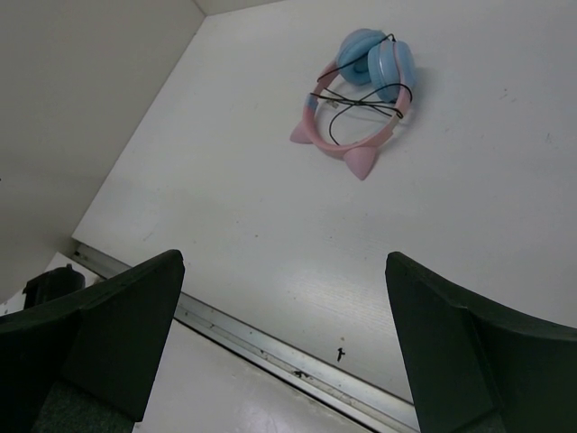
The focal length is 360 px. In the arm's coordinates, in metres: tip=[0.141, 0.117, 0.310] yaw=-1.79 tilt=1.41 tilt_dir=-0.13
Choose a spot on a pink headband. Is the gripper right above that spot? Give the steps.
Pink headband: at (359, 155)
Where the gripper would land: (425, 352)
Gap right in the picture ~ -0.042 m
Gap up in the picture ~ 0.267 m
Picture right, in the arm's axes = (cos(yaw), sin(yaw)) = (cos(-1.79), sin(-1.79)) = (-0.217, -0.976)
Picture up, in the arm's axes = (-sin(yaw), cos(yaw)) = (0.976, -0.217)
Move = gap right * picture right + gap up * picture up = -0.042 * (-0.217, -0.976) + 0.267 * (0.976, -0.217) = (0.270, -0.017) m
Goal = tip + move = (0.141, 0.117) + (0.270, -0.017) = (0.411, 0.100) m
Length of the move = sqrt(0.270**2 + (-0.017)**2) = 0.271 m
Lined up (within 0.02 m)? 0.271 >= 0.02, so no
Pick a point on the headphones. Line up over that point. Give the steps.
Headphones: at (371, 56)
Where the gripper would land: (425, 352)
Gap right in the picture ~ 0.008 m, ignoring height (the point only appears left of the landing spot because of the viewpoint)
Gap up in the picture ~ 0.390 m
Picture right, in the arm's axes = (cos(yaw), sin(yaw)) = (cos(-1.79), sin(-1.79)) = (-0.217, -0.976)
Picture up, in the arm's axes = (-sin(yaw), cos(yaw)) = (0.976, -0.217)
Move = gap right * picture right + gap up * picture up = 0.008 * (-0.217, -0.976) + 0.390 * (0.976, -0.217) = (0.379, -0.092) m
Goal = tip + move = (0.141, 0.117) + (0.379, -0.092) = (0.520, 0.025) m
Length of the move = sqrt(0.379**2 + (-0.092)**2) = 0.390 m
Lined up to begin with (within 0.02 m)? 0.390 >= 0.02, so no
